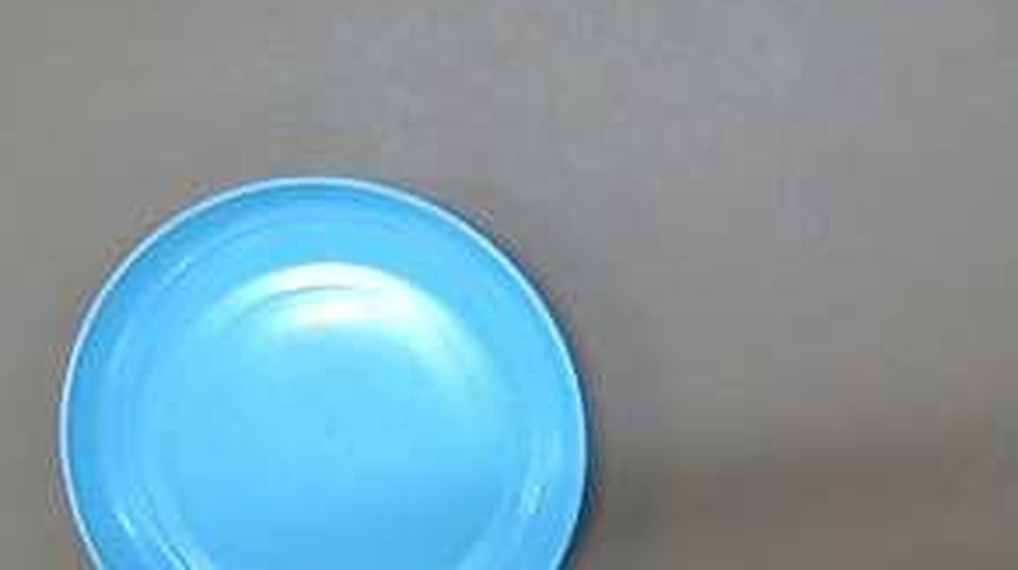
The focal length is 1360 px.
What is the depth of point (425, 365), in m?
0.515
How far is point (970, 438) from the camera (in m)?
0.506
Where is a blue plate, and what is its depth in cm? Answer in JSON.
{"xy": [323, 442], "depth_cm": 52.4}
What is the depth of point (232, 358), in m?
0.521
